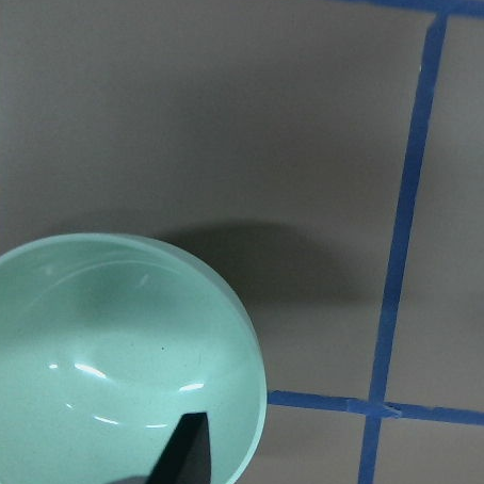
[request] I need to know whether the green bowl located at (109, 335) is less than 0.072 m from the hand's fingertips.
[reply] no
